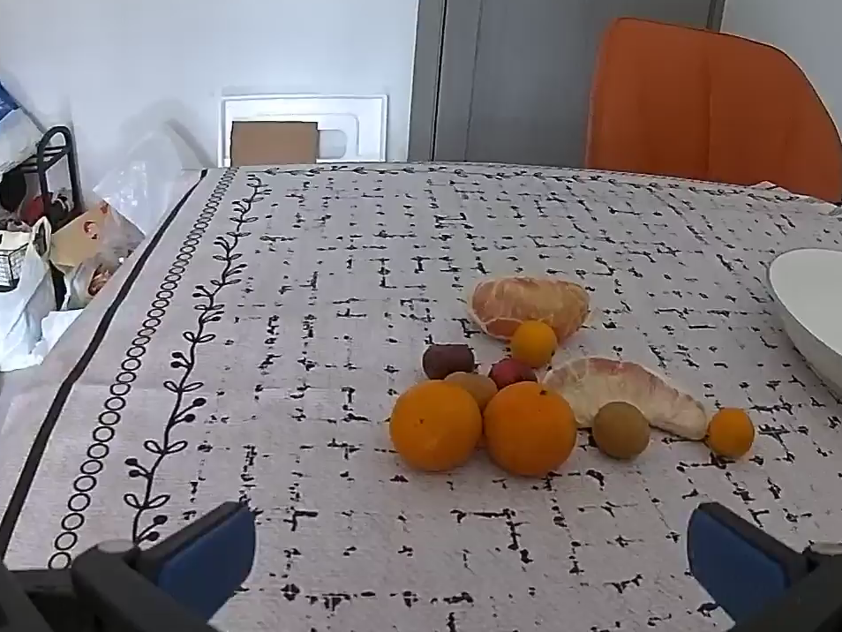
(1) After rotating the picture half a turn, is the dark brown round fruit seen at 444,358 on the right or left of the small brownish-green round fruit seen at 620,431?
Solution: Right
(2) For a person facing the camera, which one is on their right, the dark brown round fruit seen at 444,358 or the small brownish-green round fruit seen at 620,431?
Solution: The dark brown round fruit
